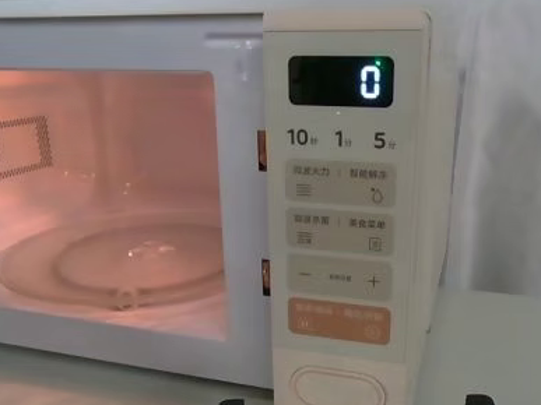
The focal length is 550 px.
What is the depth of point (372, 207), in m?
0.29
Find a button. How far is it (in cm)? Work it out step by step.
Location: (337, 390)
Edge pixels: (293, 385), (384, 397)
Size in pixels = √((384 − 293)² + (397 − 385)²) = 92 px
Actual size ≈ 5.6 cm
Distance = focal length × actual size ÷ size in pixels = 550 × 5.6 ÷ 92 = 33.5 cm
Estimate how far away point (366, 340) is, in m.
0.31
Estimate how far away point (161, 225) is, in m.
0.59
